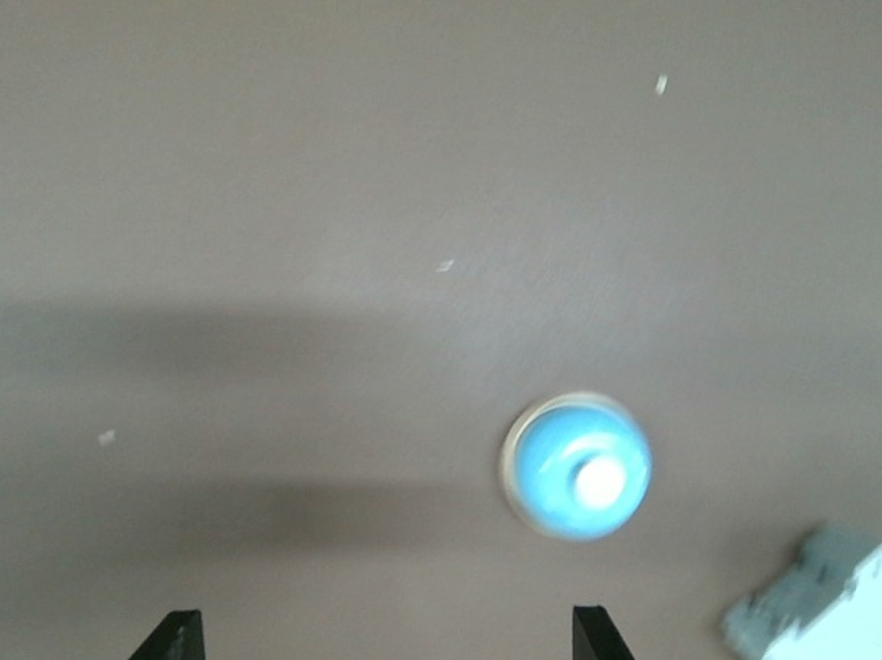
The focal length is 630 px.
**Question:** Sweeping a ruler's edge bottom-to-top across the picture, which object does it meet first, the white breaker-like block @ (x=834, y=630) or the bell?
**Answer:** the white breaker-like block

**Question:** Where, left or right, would the bell be in a top-bottom flipped copy of the picture?
**Answer:** right

**Question:** To push the bell toward the gripper, which side of it should your hand go on, left or right, as seen from the camera?
**Answer:** right

**Question:** If the white breaker-like block @ (x=834, y=630) were pushed a little toward the left edge of the frame, would it get farther from the centre?
**Answer:** no

**Question:** A horizontal line sweeps up the photo from the bottom edge. Which of the white breaker-like block @ (x=834, y=630) or the bell does it touch first?
**Answer:** the white breaker-like block

**Question:** To shove the white breaker-like block @ (x=834, y=630) toward the middle of the image, which side of it do you press on, right or left?
**Answer:** right

